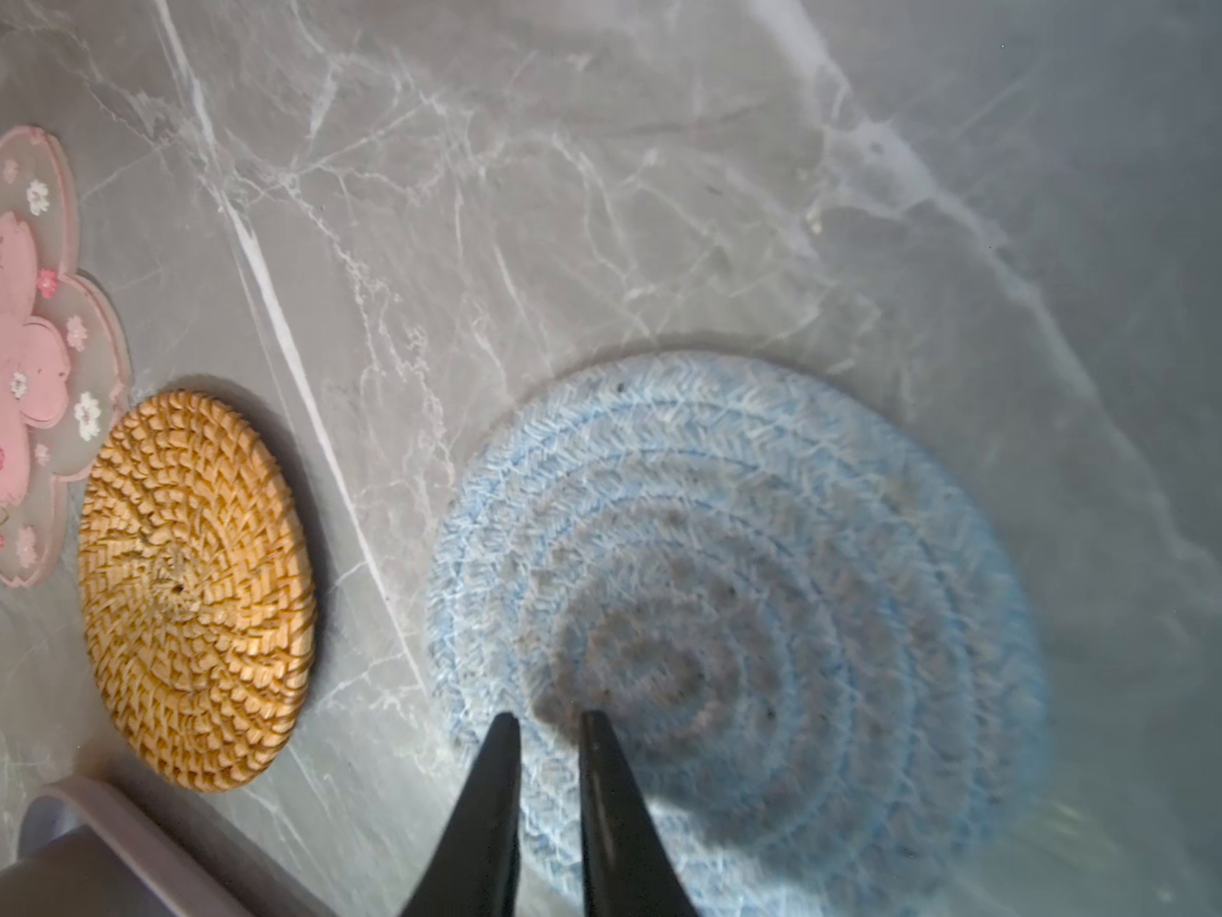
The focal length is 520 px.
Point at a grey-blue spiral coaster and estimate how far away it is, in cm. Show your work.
Location: (715, 562)
Edges: (429, 635), (1033, 635)
Size in pixels = 1033 - 429 = 604 px
Actual size ≈ 11.1 cm
Depth = focal length · actual size / size in pixels = 520 · 11.1 / 604 = 9.6 cm
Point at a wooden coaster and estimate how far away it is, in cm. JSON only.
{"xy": [195, 568], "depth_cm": 14.8}
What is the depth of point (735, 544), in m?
0.09
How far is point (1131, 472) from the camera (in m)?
0.07
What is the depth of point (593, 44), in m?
0.10
